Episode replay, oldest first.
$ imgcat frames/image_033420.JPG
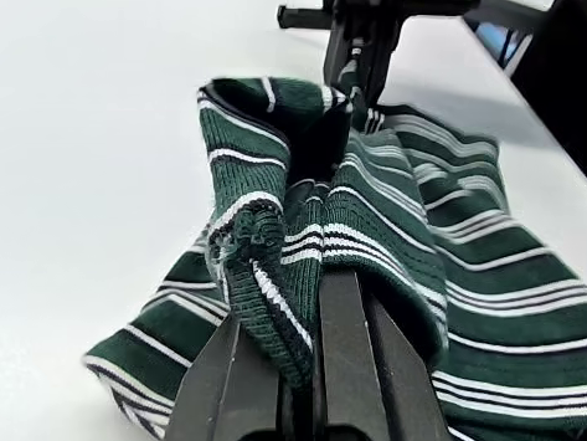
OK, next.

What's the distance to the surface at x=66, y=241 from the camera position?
~0.170 metres
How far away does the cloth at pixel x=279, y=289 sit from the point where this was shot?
~0.065 metres
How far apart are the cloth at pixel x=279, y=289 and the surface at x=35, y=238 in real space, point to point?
~0.154 metres
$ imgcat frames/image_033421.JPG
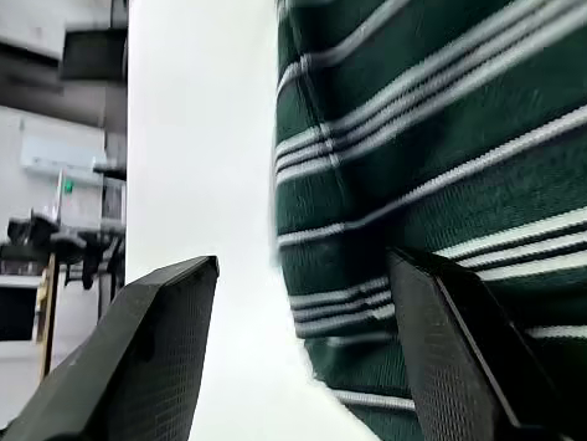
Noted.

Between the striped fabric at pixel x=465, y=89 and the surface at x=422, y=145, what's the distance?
~0.015 metres
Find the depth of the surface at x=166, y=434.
~0.064 metres
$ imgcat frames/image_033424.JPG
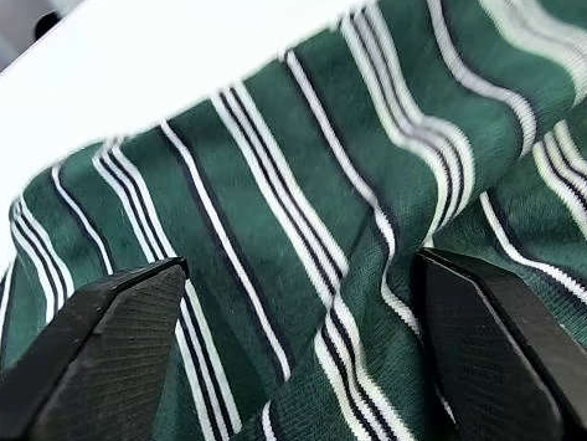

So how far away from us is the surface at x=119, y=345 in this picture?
~0.065 metres
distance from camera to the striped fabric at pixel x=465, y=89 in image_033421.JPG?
~0.090 metres
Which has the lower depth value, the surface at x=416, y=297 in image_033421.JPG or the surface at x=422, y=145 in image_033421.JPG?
the surface at x=416, y=297 in image_033421.JPG
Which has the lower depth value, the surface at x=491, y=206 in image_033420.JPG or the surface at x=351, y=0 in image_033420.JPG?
the surface at x=491, y=206 in image_033420.JPG
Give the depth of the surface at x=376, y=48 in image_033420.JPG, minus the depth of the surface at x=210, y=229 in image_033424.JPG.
0.160 metres
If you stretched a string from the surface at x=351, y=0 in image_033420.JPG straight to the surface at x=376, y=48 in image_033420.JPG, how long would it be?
~0.035 metres
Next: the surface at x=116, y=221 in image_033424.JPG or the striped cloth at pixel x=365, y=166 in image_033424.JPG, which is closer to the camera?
the striped cloth at pixel x=365, y=166 in image_033424.JPG
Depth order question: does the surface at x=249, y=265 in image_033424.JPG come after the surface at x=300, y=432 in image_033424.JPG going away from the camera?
yes
